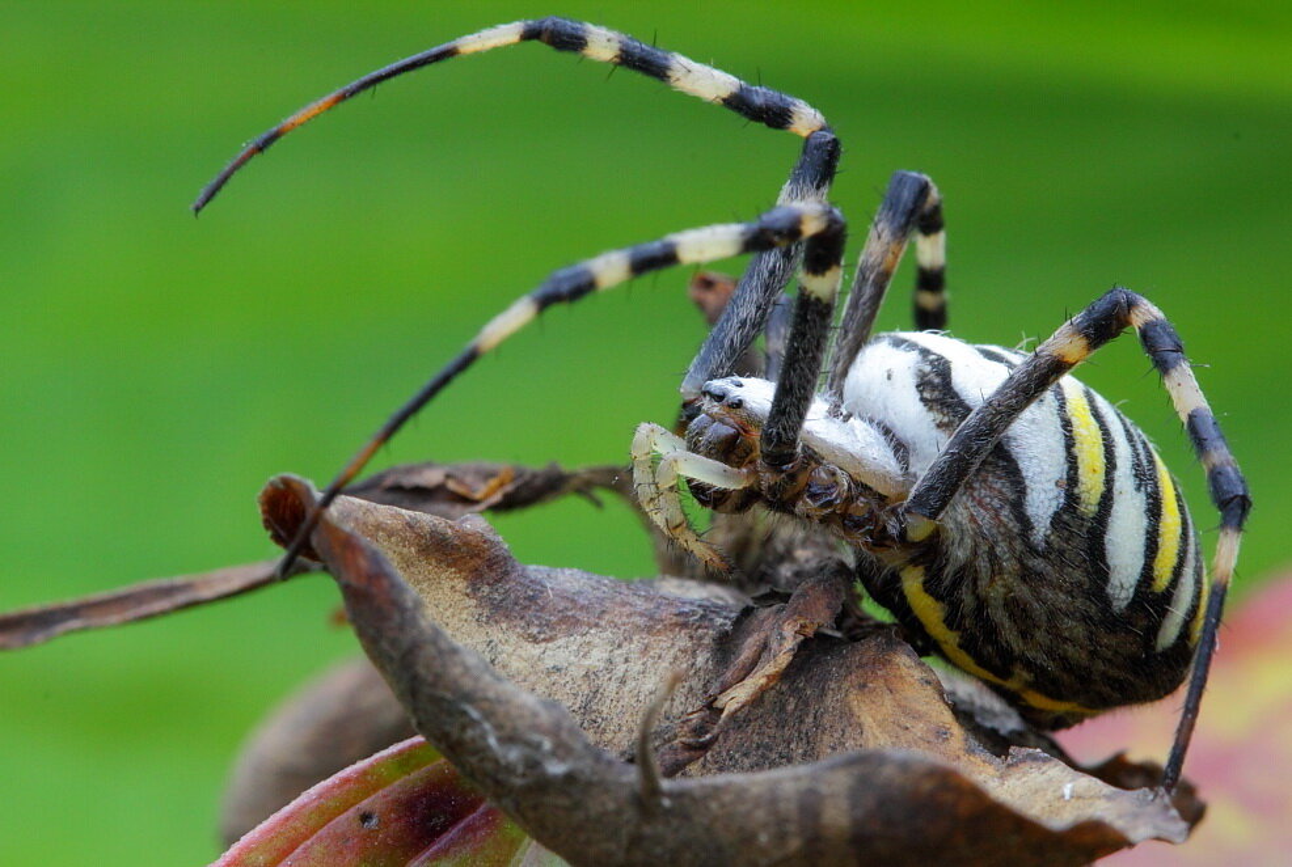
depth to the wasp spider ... 64 mm.
